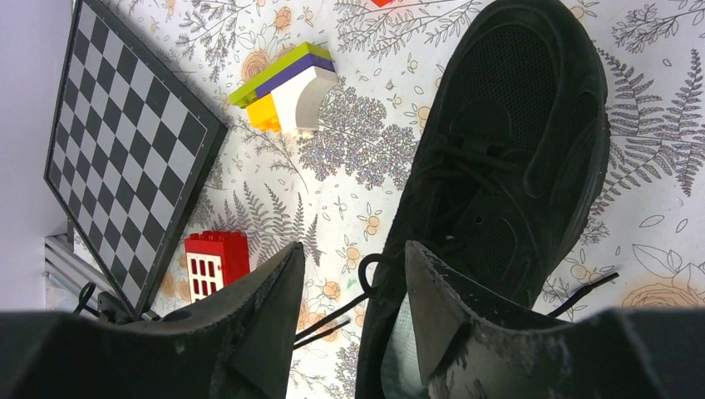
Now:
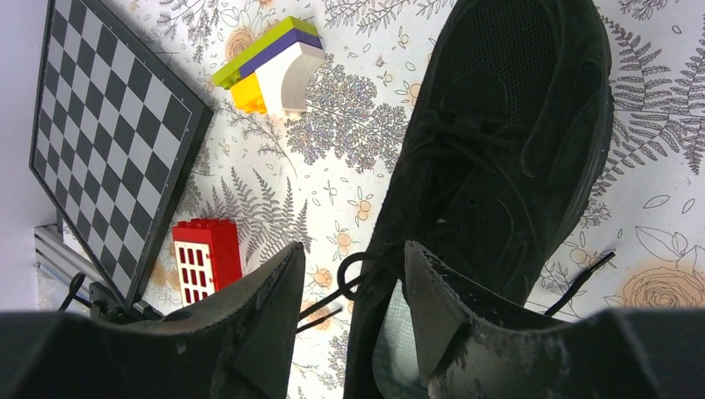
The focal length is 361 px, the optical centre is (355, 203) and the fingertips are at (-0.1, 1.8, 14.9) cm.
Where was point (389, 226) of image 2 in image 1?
[401, 241]
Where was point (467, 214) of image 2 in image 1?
[474, 231]
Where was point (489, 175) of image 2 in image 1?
[494, 195]
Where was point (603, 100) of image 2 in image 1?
[600, 127]
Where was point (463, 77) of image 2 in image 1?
[470, 104]
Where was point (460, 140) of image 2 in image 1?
[468, 162]
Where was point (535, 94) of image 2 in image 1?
[537, 121]
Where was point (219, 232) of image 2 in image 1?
[230, 244]
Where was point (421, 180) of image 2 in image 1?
[431, 199]
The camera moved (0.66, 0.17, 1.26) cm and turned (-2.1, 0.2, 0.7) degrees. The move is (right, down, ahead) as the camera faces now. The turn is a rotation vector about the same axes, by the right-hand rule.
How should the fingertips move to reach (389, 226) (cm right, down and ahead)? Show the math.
Match in image 1: (401, 241)
Lens distortion: small
Corrected for the turn = (401, 241) rotated by (2.1, -0.2, -0.7) degrees = (400, 227)
Shift in x = 400 - 389 = 11 px
Pixels from centre = 400 - 355 = 45 px
Depth = (focal length * move right - pixels from centre * move ahead) / shift = (361 * 0.66 - 45 * 1.26) / 11 = (238.26 - 56.7) / 11 = 181.56 / 11 = 16.5 cm
Right of the camera = (x - centre x) * depth / focal length = (389 - 355) * 16.5 / 361 = 1.6 cm
Down from the camera = (y - centre y) * depth / focal length = (226 - 203) * 16.5 / 361 = 1.1 cm
Offset = (right, down, depth) - fingertips = (1.6, 1.1, 16.5) - (-0.1, 1.8, 14.9) = (1.7, -0.7, 1.6) cm
Between the fingers? no
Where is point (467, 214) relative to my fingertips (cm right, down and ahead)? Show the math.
Match in image 1: (474, 231)
Lens distortion: small
Corrected for the turn = (474, 231) rotated by (2.1, -0.2, -0.7) degrees = (473, 216)
Shift in x = 473 - 467 = 6 px, too small to triangulate
Estimated depth ~ 17.2 cm
Right of the camera = (x - centre x) * depth / focal length = (467 - 355) * 17.2 / 361 = 5.3 cm
Down from the camera = (y - centre y) * depth / focal length = (214 - 203) * 17.2 / 361 = 0.5 cm
Offset = (right, down, depth) - fingertips = (5.3, 0.5, 17.2) - (-0.1, 1.8, 14.9) = (5.4, -1.3, 2.3) cm
Between the fingers? no
